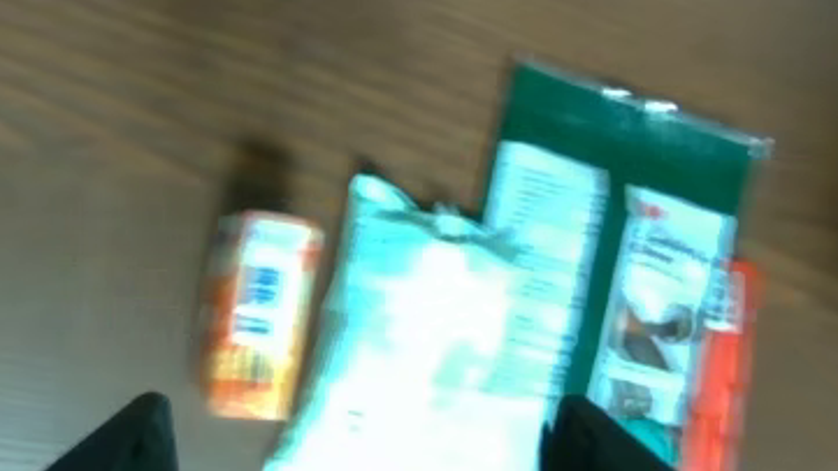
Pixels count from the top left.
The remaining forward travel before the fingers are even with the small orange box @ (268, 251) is 16.6 cm.
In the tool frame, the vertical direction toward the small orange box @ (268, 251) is down.
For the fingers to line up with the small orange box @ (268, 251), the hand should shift 3.1 cm to the left.
